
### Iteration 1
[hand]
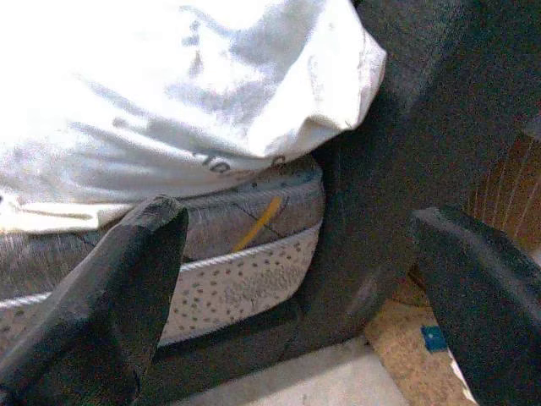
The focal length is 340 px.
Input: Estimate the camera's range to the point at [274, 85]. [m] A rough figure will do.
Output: 0.28 m.
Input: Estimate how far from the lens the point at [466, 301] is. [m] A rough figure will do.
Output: 0.08 m.
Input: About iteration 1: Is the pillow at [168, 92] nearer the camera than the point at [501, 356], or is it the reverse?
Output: The point at [501, 356].

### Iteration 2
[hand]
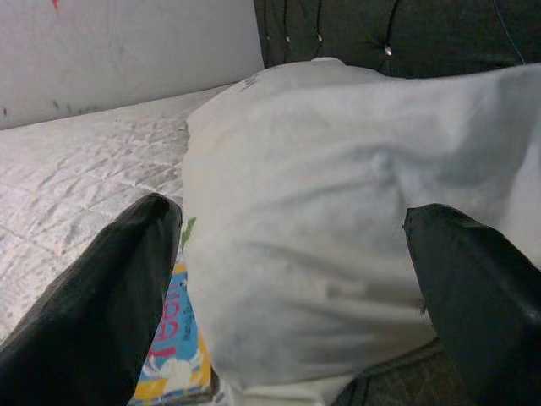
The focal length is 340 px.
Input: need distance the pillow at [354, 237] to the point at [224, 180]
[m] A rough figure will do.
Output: 0.13 m.
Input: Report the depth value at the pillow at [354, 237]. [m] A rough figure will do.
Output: 0.23 m.
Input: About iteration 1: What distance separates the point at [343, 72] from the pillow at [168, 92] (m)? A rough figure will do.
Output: 0.13 m.
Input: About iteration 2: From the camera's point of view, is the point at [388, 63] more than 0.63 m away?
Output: No.

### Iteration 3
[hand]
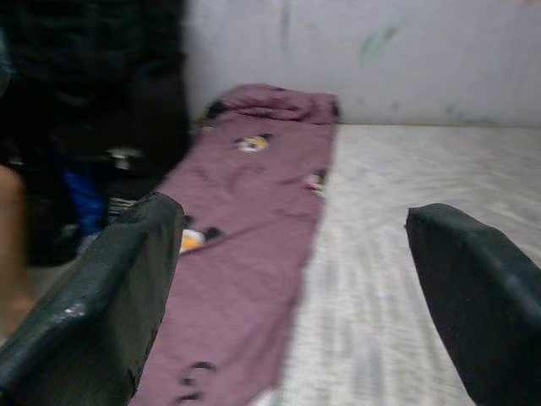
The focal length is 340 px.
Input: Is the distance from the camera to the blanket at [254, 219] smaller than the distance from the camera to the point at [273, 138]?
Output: Yes.
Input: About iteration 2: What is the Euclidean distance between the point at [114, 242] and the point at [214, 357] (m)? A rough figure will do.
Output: 0.22 m.
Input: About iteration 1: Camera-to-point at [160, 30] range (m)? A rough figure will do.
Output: 0.25 m.
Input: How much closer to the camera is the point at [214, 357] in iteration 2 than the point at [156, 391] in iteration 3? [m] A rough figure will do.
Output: 0.18 m.
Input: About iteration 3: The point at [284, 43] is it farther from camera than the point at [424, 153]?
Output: Yes.
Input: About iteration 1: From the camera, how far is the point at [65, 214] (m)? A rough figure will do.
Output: 0.26 m.
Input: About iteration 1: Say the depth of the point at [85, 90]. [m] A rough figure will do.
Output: 0.24 m.
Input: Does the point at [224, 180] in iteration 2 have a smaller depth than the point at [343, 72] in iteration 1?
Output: No.
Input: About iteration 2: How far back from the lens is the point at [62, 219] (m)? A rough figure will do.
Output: 0.57 m.
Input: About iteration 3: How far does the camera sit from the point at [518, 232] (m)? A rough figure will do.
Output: 0.71 m.
